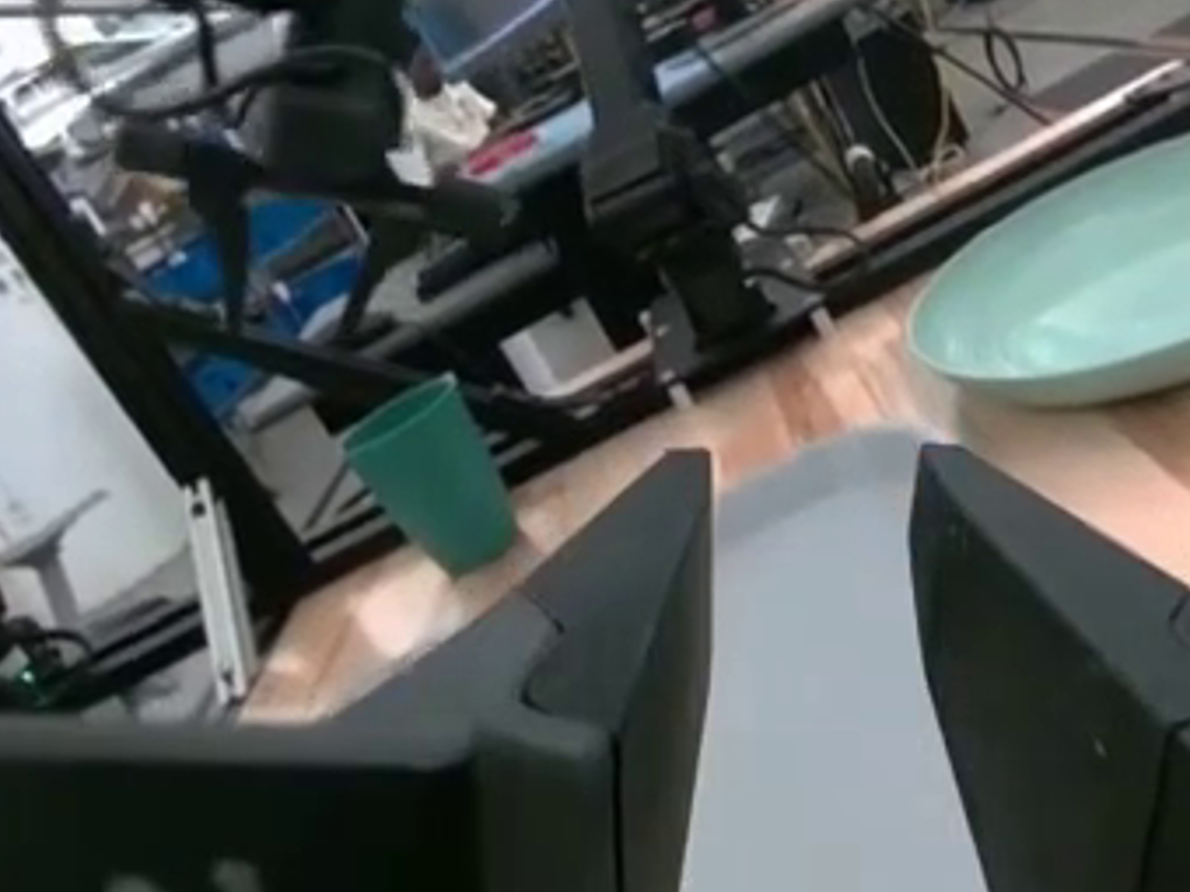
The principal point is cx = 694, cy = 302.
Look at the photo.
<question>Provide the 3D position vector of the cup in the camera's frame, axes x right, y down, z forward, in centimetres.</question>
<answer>[-17.6, 9.0, 69.6]</answer>
